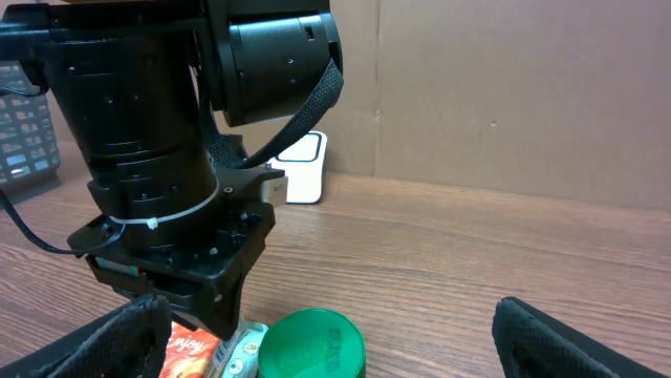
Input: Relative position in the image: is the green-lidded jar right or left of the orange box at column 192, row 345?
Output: right
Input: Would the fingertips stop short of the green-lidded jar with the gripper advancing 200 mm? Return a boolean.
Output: false
